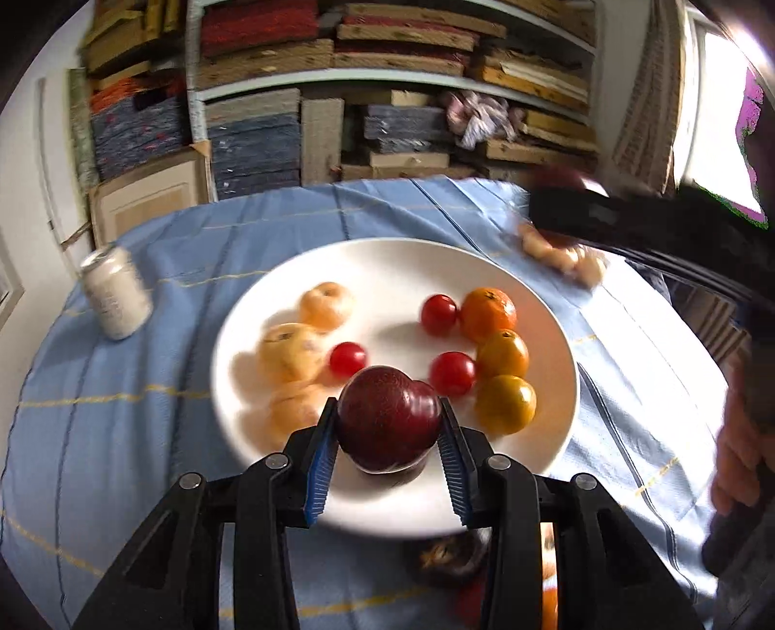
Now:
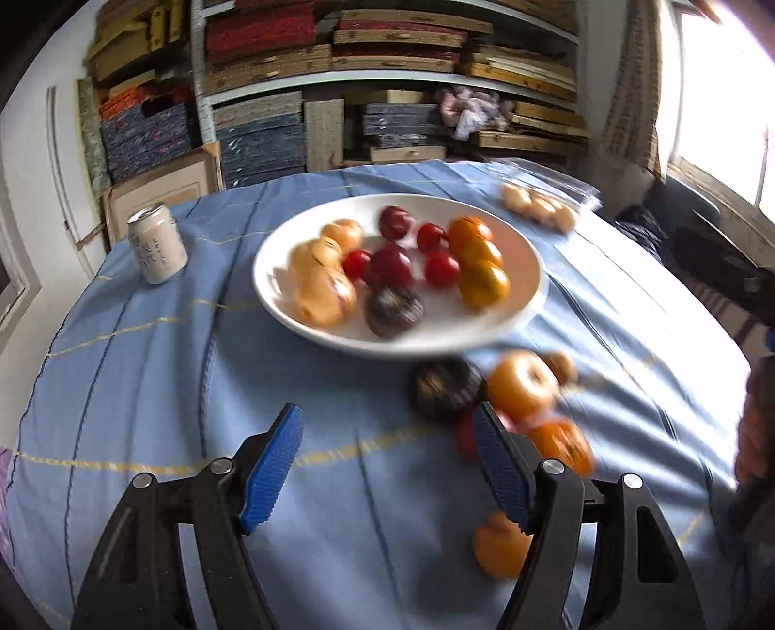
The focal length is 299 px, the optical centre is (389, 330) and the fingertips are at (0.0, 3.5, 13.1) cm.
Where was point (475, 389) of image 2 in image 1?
[480, 557]
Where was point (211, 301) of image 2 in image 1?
[171, 386]
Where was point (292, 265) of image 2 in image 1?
[262, 357]
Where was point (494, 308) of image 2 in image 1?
[518, 442]
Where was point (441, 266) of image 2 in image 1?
[452, 372]
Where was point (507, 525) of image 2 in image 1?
out of view
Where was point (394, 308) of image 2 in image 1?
[389, 457]
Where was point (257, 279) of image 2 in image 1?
[218, 376]
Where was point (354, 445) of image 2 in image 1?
[344, 602]
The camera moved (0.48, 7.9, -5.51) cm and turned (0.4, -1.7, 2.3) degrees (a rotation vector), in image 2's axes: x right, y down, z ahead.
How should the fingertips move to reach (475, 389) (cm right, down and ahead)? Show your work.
Match in image 1: (480, 557)
Lens distortion: too large to triangulate
Depth ≈ 16.5 cm
Right of the camera ≈ 5.0 cm
Down from the camera ≈ 3.4 cm
Offset = (right, down, depth) - fingertips = (5.0, 3.4, 16.5) - (0.0, 3.5, 13.1) = (5.0, -0.1, 3.4) cm
If I closed now, would that point be between the fingertips? no
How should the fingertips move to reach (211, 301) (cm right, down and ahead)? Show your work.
Match in image 1: (171, 386)
Lens distortion: too large to triangulate
Depth ≈ 25.3 cm
Right of the camera ≈ -17.3 cm
Down from the camera ≈ -2.8 cm
Offset = (right, down, depth) - fingertips = (-17.3, -2.8, 25.3) - (0.0, 3.5, 13.1) = (-17.3, -6.3, 12.2) cm
If I closed now, would that point be between the fingertips? no
